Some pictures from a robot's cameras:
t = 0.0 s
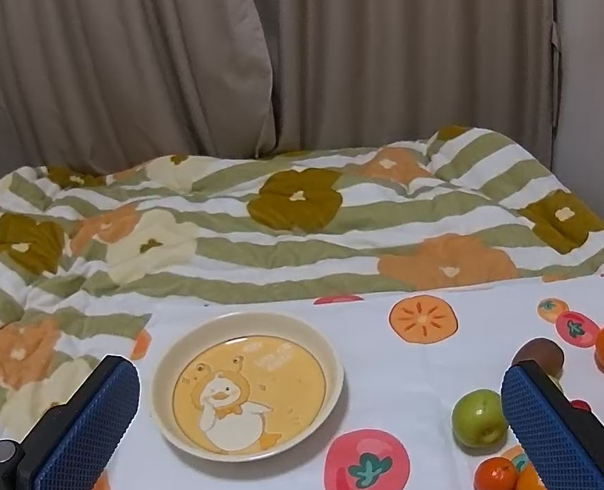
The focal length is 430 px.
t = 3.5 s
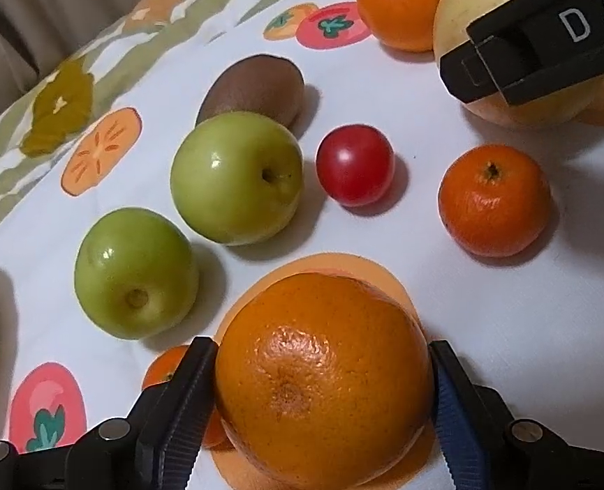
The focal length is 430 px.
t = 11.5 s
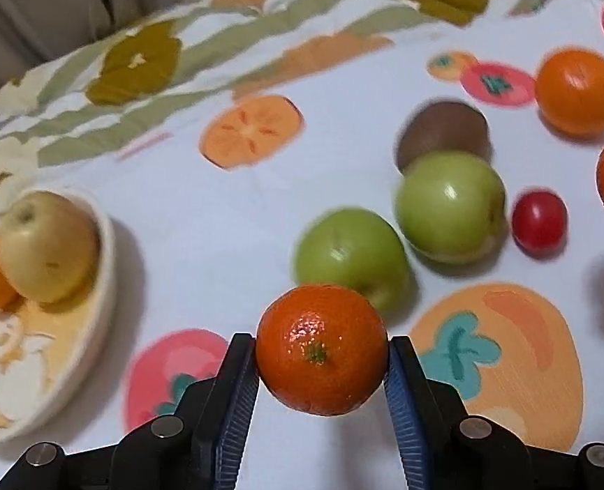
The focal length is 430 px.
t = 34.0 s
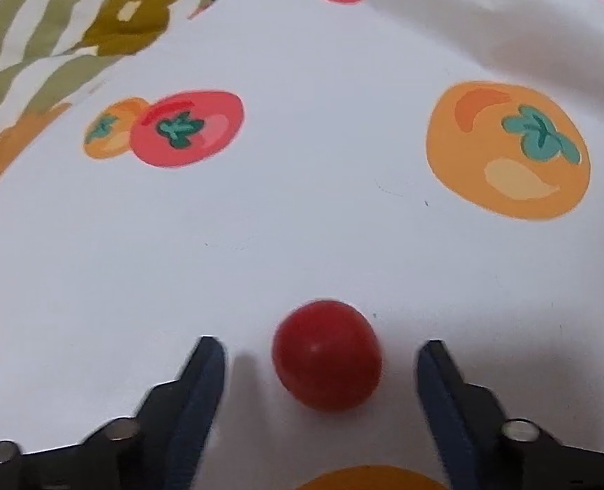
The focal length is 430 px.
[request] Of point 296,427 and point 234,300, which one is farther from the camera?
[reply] point 234,300
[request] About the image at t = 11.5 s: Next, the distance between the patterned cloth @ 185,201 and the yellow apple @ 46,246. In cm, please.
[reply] 10.4 cm
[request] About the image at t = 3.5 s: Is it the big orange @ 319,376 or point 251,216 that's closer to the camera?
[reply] the big orange @ 319,376
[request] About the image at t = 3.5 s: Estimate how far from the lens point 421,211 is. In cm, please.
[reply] 16.2 cm
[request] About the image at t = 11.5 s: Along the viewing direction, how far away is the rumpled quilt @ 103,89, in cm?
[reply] 84.0 cm
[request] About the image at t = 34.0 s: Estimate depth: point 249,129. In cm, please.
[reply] 20.2 cm
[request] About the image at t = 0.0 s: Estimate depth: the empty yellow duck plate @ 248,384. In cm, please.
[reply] 43.2 cm
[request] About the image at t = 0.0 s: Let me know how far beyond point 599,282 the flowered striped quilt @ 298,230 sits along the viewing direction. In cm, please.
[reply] 55.4 cm
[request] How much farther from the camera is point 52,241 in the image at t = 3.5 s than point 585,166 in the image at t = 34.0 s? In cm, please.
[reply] 9.2 cm
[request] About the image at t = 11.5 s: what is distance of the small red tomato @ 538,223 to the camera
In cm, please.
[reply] 18.8 cm
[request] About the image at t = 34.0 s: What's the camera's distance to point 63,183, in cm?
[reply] 20.1 cm
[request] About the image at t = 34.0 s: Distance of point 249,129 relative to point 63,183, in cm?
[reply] 10.3 cm
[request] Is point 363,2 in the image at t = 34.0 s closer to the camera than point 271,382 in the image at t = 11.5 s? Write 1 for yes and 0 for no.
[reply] 0
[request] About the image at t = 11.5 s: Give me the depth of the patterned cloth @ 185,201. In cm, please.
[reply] 29.4 cm
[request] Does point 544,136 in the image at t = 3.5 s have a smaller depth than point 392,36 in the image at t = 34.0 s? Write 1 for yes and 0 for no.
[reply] 1
